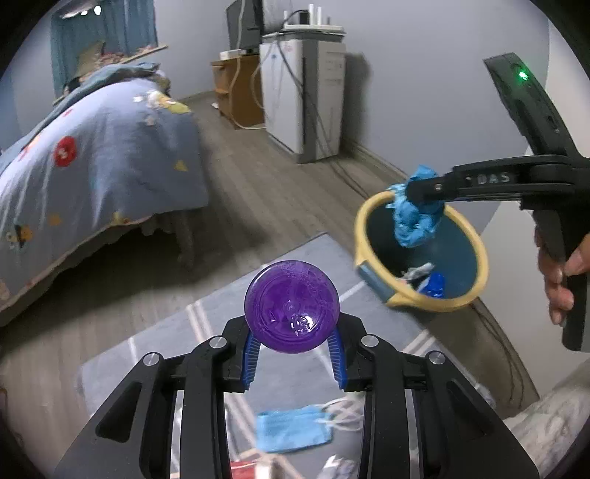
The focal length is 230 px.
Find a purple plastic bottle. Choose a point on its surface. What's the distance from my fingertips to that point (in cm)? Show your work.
Where the fingertips would meet: pixel (295, 302), depth ≈ 13.1 cm
Purple plastic bottle: pixel (291, 306), depth ≈ 8.2 cm
Ahead = object depth − fingertip depth = 8.2 − 13.1 = -4.9 cm
Right of the fingertips ≈ -0.1 cm
Down from the fingertips ≈ -1.1 cm
Straight-line distance = √(ahead² + right² + down²) = √((-4.9)² + (-0.1)² + (-1.1)²) = 5.0 cm
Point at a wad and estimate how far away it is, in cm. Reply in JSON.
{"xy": [414, 220], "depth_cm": 17.9}
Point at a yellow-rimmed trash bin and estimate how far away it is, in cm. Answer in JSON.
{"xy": [372, 206], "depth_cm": 39.2}
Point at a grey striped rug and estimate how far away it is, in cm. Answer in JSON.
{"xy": [184, 338], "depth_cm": 27.0}
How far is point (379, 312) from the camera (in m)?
0.289
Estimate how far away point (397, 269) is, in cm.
54.3
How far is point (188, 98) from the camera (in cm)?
224.6
